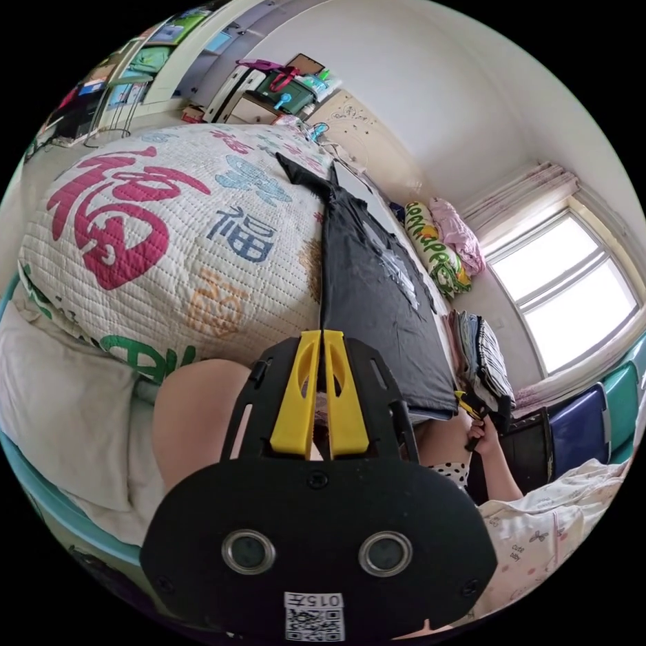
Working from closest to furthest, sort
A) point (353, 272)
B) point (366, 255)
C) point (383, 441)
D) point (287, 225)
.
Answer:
point (383, 441)
point (287, 225)
point (353, 272)
point (366, 255)

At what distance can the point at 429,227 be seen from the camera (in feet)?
5.579

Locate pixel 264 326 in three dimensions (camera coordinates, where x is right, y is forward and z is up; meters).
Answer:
(-0.072, 0.232, -0.004)

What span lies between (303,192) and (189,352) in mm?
473

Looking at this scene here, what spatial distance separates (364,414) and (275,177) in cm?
53.3

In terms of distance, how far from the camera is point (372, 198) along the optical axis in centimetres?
131.1

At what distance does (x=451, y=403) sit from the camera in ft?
1.533

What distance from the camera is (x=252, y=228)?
25.1cm

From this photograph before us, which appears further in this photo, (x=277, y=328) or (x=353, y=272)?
(x=353, y=272)

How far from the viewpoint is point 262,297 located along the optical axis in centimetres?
22.3

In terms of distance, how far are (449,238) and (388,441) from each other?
6.707 feet

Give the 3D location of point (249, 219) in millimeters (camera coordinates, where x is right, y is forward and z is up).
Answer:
(-110, 256, 157)

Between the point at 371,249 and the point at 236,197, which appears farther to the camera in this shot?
the point at 371,249

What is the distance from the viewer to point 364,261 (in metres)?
0.444

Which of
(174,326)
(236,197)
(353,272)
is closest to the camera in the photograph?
(174,326)

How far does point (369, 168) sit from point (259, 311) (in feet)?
8.799

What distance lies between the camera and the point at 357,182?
123.1cm

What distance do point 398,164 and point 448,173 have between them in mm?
768

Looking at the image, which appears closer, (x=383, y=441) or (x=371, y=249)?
(x=383, y=441)

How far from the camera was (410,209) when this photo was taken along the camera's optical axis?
1.974m

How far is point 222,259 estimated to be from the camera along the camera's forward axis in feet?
0.658

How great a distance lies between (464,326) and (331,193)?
954 mm

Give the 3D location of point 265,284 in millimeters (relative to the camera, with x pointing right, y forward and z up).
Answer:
(-70, 227, 47)
